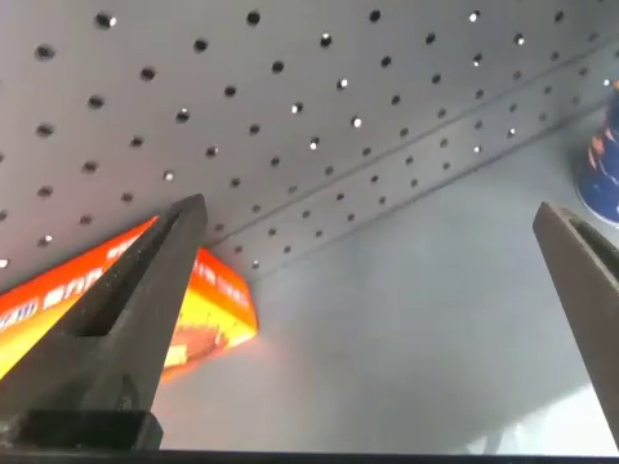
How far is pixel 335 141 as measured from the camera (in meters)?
0.236

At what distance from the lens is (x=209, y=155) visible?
219mm

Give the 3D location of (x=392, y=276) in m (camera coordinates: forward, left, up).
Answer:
(0.271, -0.055, -0.029)

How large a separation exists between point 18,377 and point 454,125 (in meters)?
0.246

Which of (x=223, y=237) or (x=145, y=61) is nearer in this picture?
(x=145, y=61)

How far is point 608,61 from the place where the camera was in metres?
0.254

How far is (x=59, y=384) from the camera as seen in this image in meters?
0.072

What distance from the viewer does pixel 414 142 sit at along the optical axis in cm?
25.5

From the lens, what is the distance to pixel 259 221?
26.4 centimetres

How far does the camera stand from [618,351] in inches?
3.35

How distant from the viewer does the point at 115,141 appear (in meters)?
0.194

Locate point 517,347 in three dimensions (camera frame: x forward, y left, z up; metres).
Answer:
(0.223, -0.115, -0.064)

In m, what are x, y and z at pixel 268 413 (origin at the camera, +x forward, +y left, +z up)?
(0.251, 0.024, -0.108)

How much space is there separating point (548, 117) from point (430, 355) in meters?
0.180

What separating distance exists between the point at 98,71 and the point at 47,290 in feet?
0.404

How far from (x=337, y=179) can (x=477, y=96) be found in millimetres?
97

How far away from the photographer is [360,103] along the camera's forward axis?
222mm

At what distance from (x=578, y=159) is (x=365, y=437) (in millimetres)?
225

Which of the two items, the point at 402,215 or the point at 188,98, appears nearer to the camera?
the point at 188,98

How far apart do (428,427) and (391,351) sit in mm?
46
